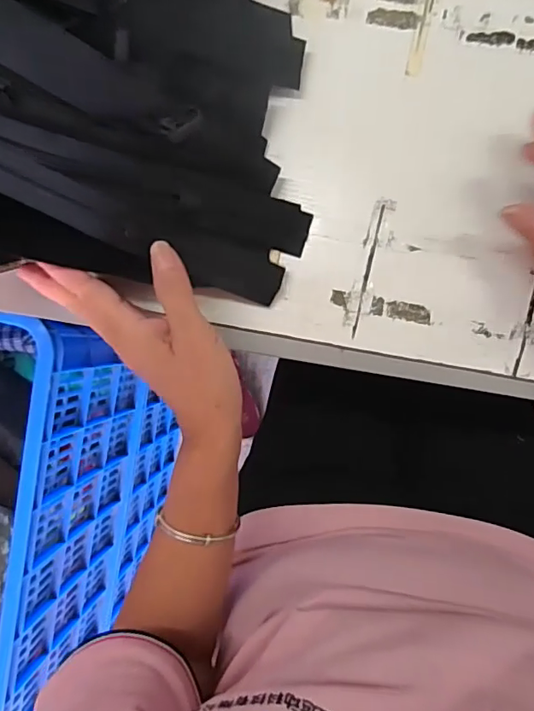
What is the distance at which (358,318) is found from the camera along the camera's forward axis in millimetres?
362

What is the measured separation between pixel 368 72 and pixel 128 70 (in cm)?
16.1

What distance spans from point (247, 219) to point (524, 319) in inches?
7.93

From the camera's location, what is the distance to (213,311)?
37.1cm

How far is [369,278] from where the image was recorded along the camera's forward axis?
36.1 cm

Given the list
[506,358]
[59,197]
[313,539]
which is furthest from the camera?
[313,539]

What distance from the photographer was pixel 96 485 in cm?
75.7

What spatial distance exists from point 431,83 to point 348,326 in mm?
171

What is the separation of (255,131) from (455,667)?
0.352 meters

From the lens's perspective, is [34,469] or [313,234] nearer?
[313,234]

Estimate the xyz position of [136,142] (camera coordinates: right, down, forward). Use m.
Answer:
(-0.077, -0.125, 0.310)

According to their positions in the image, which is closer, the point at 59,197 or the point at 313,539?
the point at 59,197

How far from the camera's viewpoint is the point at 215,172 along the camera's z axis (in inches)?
13.14

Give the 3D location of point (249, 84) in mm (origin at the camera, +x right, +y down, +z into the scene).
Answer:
(-11, -173, 337)

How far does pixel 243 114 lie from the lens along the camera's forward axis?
0.339m

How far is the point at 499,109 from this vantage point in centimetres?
34.3

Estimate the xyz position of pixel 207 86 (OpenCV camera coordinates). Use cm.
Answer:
(-3.6, -16.4, 32.3)

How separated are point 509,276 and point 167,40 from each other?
26.0 centimetres

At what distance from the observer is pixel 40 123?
0.298 m

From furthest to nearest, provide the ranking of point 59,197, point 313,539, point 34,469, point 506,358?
point 34,469 > point 313,539 > point 506,358 > point 59,197

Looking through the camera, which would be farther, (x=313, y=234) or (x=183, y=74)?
(x=313, y=234)

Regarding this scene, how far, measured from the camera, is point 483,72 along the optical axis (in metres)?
0.347

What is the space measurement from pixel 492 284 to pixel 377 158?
0.386ft
